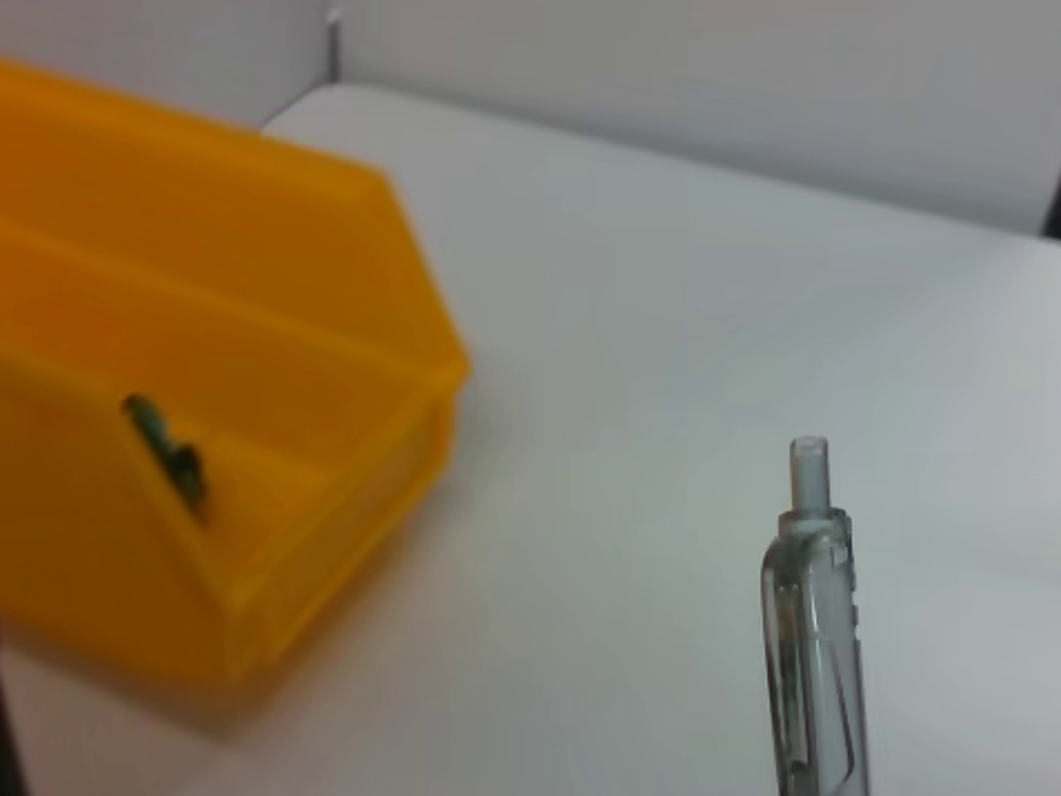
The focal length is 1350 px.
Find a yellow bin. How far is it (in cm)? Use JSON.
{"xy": [58, 250], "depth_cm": 49.1}
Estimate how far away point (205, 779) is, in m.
0.395
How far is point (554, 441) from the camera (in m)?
0.529
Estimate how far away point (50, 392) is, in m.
0.335
